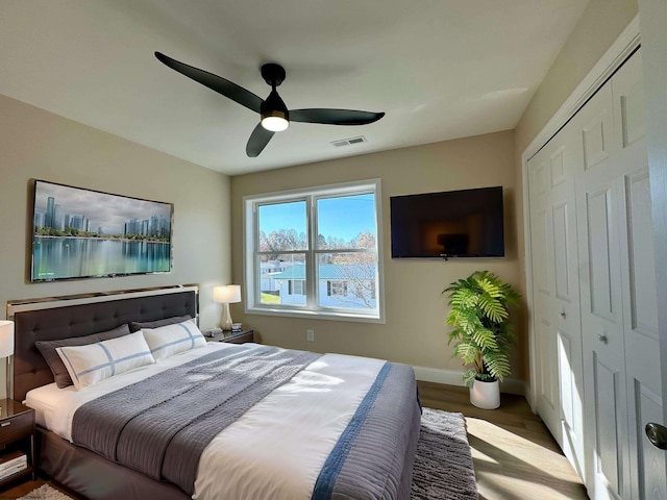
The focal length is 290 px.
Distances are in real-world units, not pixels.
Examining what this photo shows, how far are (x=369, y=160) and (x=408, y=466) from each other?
3.03 m

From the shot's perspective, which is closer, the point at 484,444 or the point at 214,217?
the point at 484,444

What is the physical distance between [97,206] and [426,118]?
3.17 meters

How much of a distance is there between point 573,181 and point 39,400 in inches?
151

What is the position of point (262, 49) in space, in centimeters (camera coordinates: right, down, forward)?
(-44, -122, 178)

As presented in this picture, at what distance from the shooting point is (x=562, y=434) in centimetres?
205

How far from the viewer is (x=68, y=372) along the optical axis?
215 cm

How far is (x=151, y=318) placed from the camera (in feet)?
10.1

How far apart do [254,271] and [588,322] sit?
3767 mm

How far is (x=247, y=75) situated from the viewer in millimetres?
2039

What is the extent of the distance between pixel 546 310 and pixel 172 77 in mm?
3308

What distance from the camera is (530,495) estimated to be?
1.72 meters

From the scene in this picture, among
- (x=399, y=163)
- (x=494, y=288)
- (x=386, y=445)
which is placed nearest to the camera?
(x=386, y=445)

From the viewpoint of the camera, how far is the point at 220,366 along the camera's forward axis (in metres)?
2.40

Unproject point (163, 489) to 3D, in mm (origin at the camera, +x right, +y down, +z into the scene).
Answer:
(-841, 1180, 1438)

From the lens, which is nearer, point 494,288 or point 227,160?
point 494,288

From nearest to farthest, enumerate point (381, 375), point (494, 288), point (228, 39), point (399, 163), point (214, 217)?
1. point (228, 39)
2. point (381, 375)
3. point (494, 288)
4. point (399, 163)
5. point (214, 217)

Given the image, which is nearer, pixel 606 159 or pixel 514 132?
pixel 606 159

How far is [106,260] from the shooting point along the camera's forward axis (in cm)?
279

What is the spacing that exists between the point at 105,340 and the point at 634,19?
12.4 ft

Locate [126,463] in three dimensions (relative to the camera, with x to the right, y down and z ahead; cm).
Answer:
(-110, 114, 155)

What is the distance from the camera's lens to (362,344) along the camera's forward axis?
3.58 metres

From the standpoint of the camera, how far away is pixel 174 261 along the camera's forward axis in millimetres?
3457
